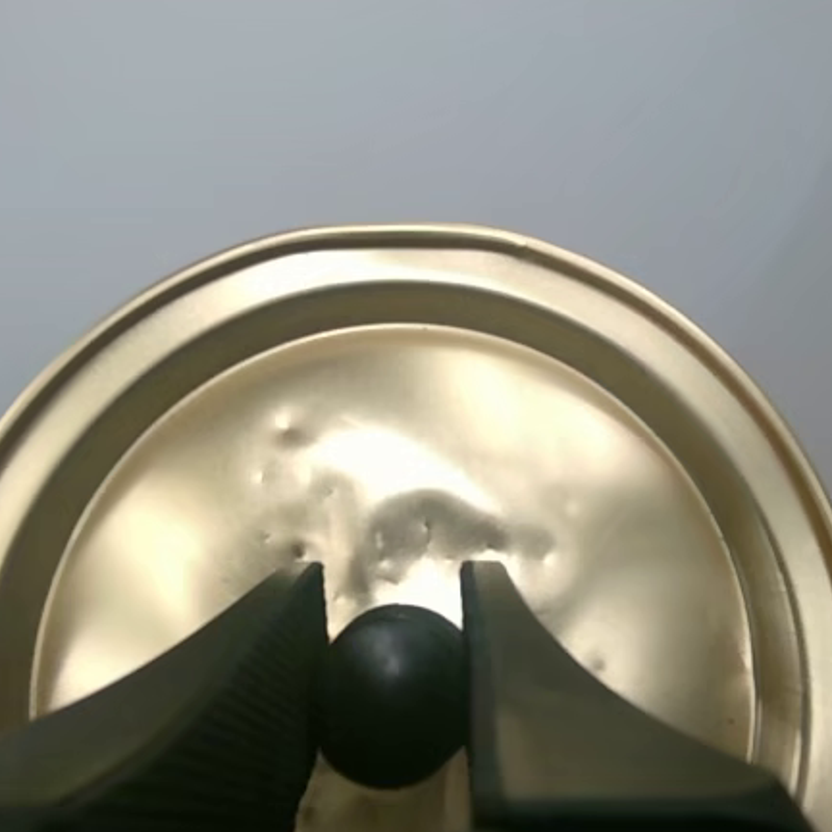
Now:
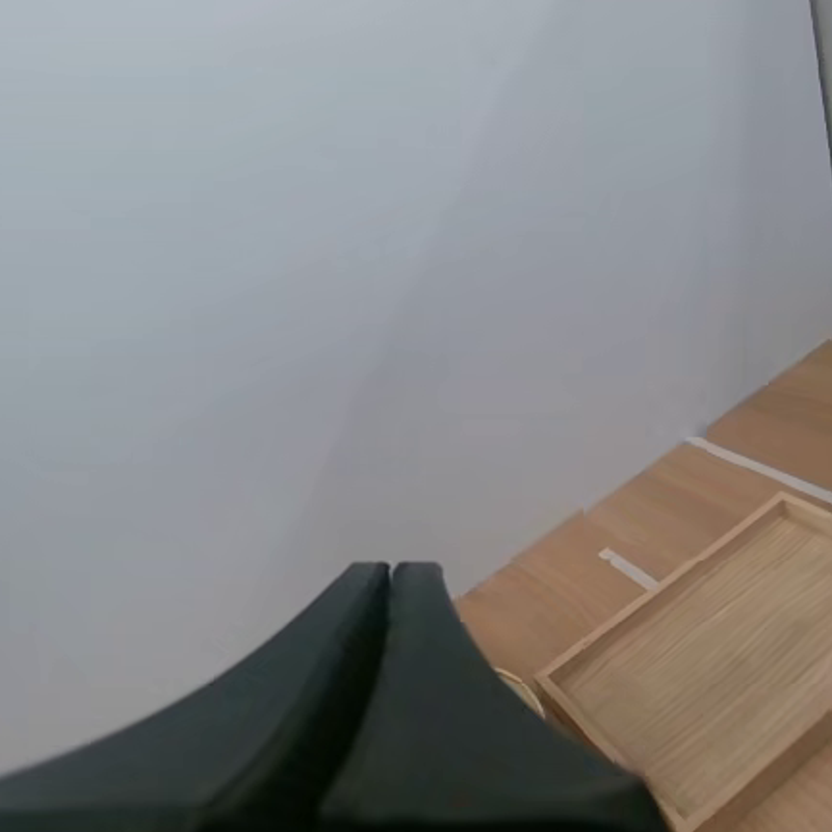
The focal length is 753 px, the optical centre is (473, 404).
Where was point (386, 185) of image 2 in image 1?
[687, 285]
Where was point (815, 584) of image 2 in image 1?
out of view
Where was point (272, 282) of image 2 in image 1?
hidden
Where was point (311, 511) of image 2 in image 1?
hidden
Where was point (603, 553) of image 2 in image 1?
out of view
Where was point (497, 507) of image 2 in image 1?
hidden
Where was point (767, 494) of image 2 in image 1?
out of view
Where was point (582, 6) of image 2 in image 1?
out of view
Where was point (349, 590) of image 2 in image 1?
on the gripper
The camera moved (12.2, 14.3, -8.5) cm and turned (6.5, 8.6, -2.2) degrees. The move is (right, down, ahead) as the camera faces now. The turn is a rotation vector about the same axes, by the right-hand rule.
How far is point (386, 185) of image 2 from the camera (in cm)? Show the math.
In image 1: (687, 285)
Lens distortion: small
With the camera's turn undone = (687, 285) rotated by (-6.5, -8.6, 2.2) degrees = (570, 380)
Disparity in y = 380 - 185 = 195 px
Pixels from centre = 380 - 404 = -24 px
Depth = (focal length * move down - pixels from centre * move ahead) / disparity = (753 * 14.3 - (-24) * (-8.5)) / 195 = (10767.9 - 204) / 195 = 10563.9 / 195 = 54.2 cm
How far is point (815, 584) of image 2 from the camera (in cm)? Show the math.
In image 1: out of view, so can't triangulate
Estimated depth ~ 54.5 cm
